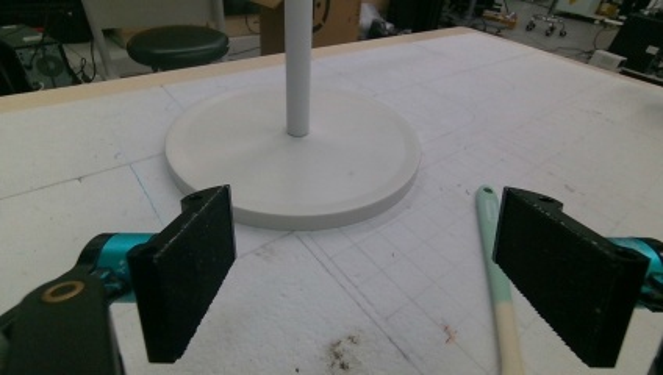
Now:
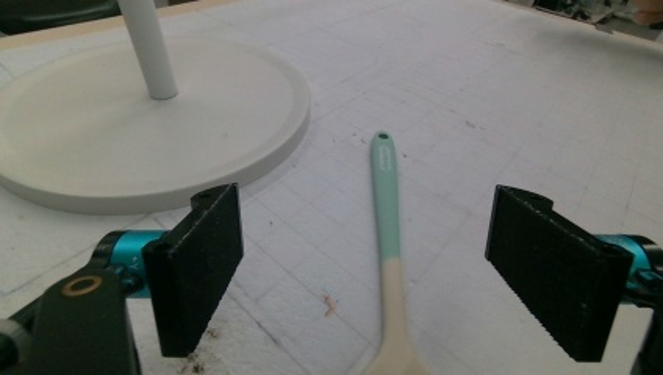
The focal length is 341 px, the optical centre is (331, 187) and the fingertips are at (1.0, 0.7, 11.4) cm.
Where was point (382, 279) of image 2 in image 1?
[496, 320]
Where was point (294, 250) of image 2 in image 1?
[415, 281]
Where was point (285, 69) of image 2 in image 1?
[396, 119]
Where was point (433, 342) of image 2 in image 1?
out of view
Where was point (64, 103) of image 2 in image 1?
[223, 133]
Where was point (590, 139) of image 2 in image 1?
out of view
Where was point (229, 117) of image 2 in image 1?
[352, 158]
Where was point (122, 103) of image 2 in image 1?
[266, 137]
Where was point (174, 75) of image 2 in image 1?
[309, 116]
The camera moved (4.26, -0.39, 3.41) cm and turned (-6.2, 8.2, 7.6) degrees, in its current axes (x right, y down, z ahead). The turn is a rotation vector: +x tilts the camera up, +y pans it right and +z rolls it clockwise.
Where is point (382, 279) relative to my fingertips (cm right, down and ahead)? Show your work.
In image 1: (496, 320)
Lens distortion: small
Without the rotation = (496, 320) rotated by (6.2, -8.2, -7.6) degrees = (447, 255)
Parallax in x = 447 - 382 = 65 px
Pixels from centre = 447 - 331 = 116 px
Depth = (focal length * move right - pixels from centre * move ahead) / parallax = (341 * 4.26 - 116 * 3.41) / 65 = (1452.66 - 395.56) / 65 = 1057.1 / 65 = 16.3 cm
Right of the camera = (x - centre x) * depth / focal length = (382 - 331) * 16.3 / 341 = 2.4 cm
Down from the camera = (y - centre y) * depth / focal length = (279 - 187) * 16.3 / 341 = 4.4 cm
From the fingertips = (right, down, depth) - fingertips = (2.4, 4.4, 16.3) - (1.0, 0.7, 11.4) = (1.4, 3.7, 4.9) cm
Between the fingers? no
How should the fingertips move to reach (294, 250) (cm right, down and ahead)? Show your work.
In image 1: (415, 281)
Lens distortion: small
Without the rotation = (415, 281) rotated by (6.2, -8.2, -7.6) degrees = (372, 232)
Parallax in x = 372 - 294 = 78 px
Pixels from centre = 372 - 331 = 41 px
Depth = (focal length * move right - pixels from centre * move ahead) / parallax = (341 * 4.26 - 41 * 3.41) / 78 = (1452.66 - 139.81) / 78 = 1312.85 / 78 = 16.8 cm
Right of the camera = (x - centre x) * depth / focal length = (294 - 331) * 16.8 / 341 = -1.8 cm
Down from the camera = (y - centre y) * depth / focal length = (250 - 187) * 16.8 / 341 = 3.1 cm
From the fingertips = (right, down, depth) - fingertips = (-1.8, 3.1, 16.8) - (1.0, 0.7, 11.4) = (-2.8, 2.4, 5.4) cm
Between the fingers? no
